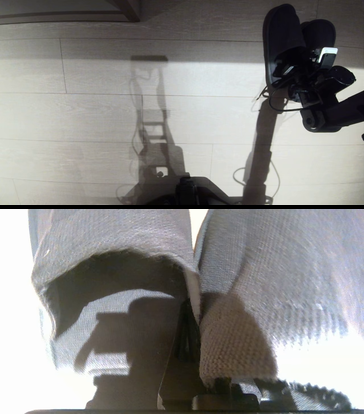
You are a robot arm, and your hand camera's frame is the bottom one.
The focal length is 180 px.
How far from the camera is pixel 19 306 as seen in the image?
127mm
